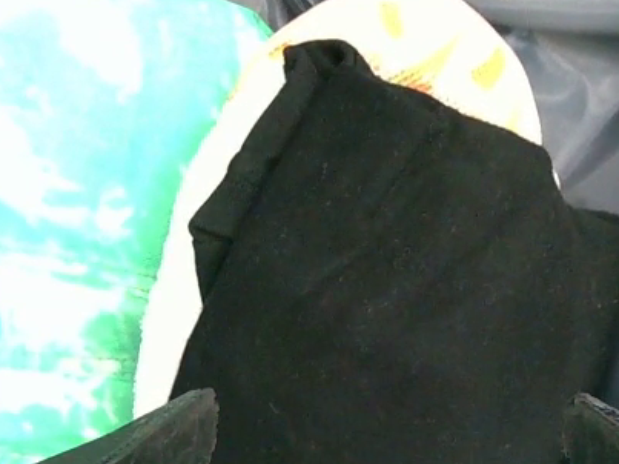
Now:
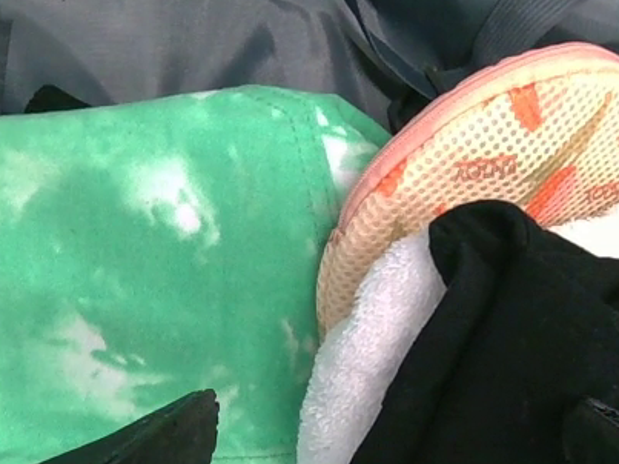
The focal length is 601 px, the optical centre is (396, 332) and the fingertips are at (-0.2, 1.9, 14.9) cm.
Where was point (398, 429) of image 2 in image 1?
[237, 188]
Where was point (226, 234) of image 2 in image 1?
[146, 85]
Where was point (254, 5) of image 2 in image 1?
out of view
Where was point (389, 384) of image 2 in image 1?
[235, 155]
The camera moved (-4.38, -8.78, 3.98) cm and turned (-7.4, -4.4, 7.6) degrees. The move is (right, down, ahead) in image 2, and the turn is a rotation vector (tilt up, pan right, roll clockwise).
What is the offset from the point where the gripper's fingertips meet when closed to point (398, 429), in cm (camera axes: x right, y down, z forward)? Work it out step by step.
In image 1: (237, 188)
Lens distortion: small
With the camera's turn undone = (237, 188) rotated by (7.4, 4.4, -7.6) degrees = (257, 127)
Shift in y = 127 - 429 = -302 px
Pixels from centre = 127 - 332 = -205 px
Depth = (focal length * move down - pixels from centre * move ahead) / shift = (601 * (-8.78) - (-205) * 3.98) / (-302) = (-5276.78 - (-815.9)) / (-302) = -4460.88 / (-302) = 14.8 cm
Right of the camera = (x - centre x) * depth / focal length = (398 - 396) * 14.8 / 601 = 0.0 cm
Down from the camera = (y - centre y) * depth / focal length = (429 - 332) * 14.8 / 601 = 2.4 cm
Offset = (right, down, depth) - fingertips = (0.0, 2.4, 14.8) - (-0.2, 1.9, 14.9) = (0.2, 0.5, -0.1) cm
Between the fingers? yes
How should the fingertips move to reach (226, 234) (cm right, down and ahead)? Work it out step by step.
In image 1: (146, 85)
Lens distortion: small
With the camera's turn undone = (146, 85) rotated by (7.4, 4.4, -7.6) degrees = (149, 33)
Shift in y = 33 - 234 = -201 px
Pixels from centre = 33 - 332 = -299 px
Depth = (focal length * move down - pixels from centre * move ahead) / shift = (601 * (-8.78) - (-299) * 3.98) / (-201) = (-5276.78 - (-1190.02)) / (-201) = -4086.76 / (-201) = 20.3 cm
Right of the camera = (x - centre x) * depth / focal length = (226 - 396) * 20.3 / 601 = -5.7 cm
Down from the camera = (y - centre y) * depth / focal length = (234 - 332) * 20.3 / 601 = -3.3 cm
Offset = (right, down, depth) - fingertips = (-5.7, -3.3, 20.3) - (-0.2, 1.9, 14.9) = (-5.5, -5.2, 5.4) cm
Between the fingers? no
